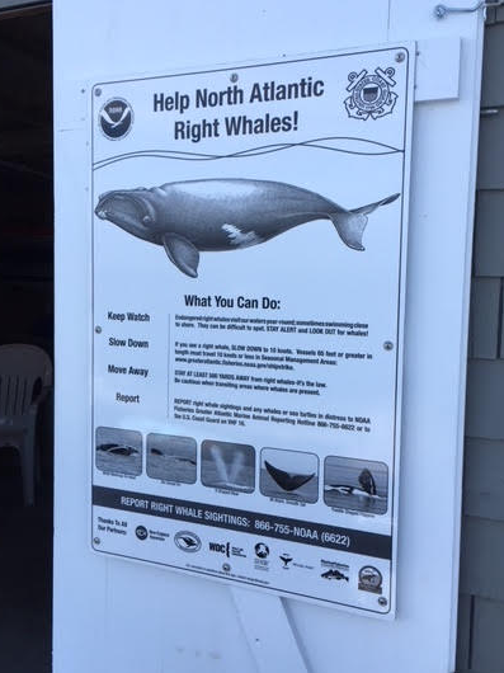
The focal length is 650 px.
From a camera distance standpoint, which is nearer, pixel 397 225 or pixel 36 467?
pixel 397 225

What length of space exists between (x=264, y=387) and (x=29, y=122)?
4.22 meters

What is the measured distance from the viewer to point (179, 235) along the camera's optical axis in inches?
60.9

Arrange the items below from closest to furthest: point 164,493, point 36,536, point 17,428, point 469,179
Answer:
1. point 469,179
2. point 164,493
3. point 36,536
4. point 17,428

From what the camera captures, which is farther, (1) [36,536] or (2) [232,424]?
(1) [36,536]

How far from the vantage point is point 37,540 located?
3.71 m

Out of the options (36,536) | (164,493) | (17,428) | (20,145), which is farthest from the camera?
(20,145)

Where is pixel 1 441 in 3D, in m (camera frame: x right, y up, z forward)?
(-1.68, -0.70, 4.36)

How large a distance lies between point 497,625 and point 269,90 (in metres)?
1.27

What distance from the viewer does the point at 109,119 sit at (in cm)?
160

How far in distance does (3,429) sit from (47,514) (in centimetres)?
77

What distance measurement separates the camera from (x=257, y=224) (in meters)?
1.46

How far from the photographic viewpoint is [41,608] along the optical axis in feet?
9.76

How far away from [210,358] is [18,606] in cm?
209

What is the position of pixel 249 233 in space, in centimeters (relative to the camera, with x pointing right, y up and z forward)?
(-1, 24, 148)

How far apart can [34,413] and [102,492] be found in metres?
3.08

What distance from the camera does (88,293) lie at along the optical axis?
1668 millimetres

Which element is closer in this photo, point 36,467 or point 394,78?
point 394,78

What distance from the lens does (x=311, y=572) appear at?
1467 millimetres

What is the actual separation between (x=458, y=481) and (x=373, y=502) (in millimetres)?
183

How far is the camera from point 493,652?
4.72 ft

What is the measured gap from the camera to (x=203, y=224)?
1.52 metres

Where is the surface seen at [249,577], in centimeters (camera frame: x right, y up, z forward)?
(-1, -56, 153)
